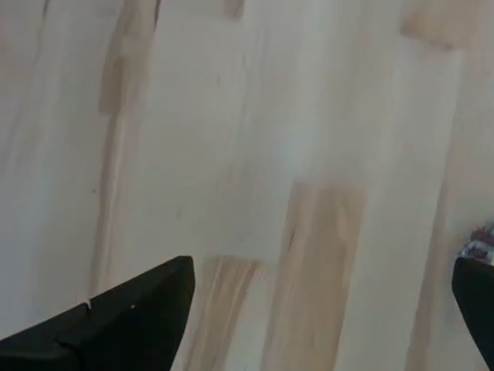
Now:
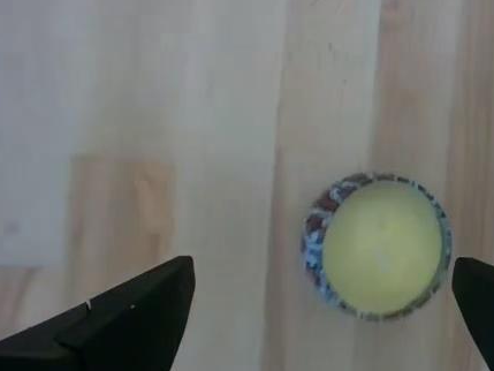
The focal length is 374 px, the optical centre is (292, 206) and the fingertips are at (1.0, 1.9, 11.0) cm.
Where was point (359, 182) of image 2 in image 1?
out of view
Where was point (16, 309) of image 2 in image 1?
[242, 292]
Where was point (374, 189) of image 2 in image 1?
out of view
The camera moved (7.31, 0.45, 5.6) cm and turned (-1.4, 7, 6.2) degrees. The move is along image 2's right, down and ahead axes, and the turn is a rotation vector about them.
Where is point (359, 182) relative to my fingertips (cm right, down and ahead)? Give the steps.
Same point in image 1: out of view, so can't triangulate
Depth ≈ 18.2 cm
Right of the camera = (x - centre x) · depth / focal length = (359 - 292) · 18.2 / 374 = 3.3 cm
Down from the camera = (y - centre y) · depth / focal length = (182 - 206) · 18.2 / 374 = -1.2 cm
Offset = (right, down, depth) - fingertips = (3.3, -1.2, 18.2) - (1.0, 1.9, 11.0) = (2.3, -3.1, 7.2) cm
If I closed now, would that point be between the fingertips? no
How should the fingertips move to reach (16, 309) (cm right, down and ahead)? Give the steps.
Same point in image 1: (242, 292)
Lens distortion: small
Corrected for the turn = (242, 292) rotated by (1.4, -7, -6.2) degrees = (204, 292)
Disparity in x = 204 - 16 = 188 px
Pixels from centre = 204 - 292 = -88 px
Depth = (focal length · move right - pixels from centre · move ahead) / disparity = (374 · 7.31 - (-88) · 5.6) / 188 = (2733.94 - (-492.8)) / 188 = 3226.74 / 188 = 17.2 cm
Right of the camera ≈ -12.9 cm
Down from the camera ≈ 4.8 cm
Offset = (right, down, depth) - fingertips = (-12.9, 4.8, 17.2) - (1.0, 1.9, 11.0) = (-13.9, 2.9, 6.2) cm
If I closed now, would that point be between the fingertips? no
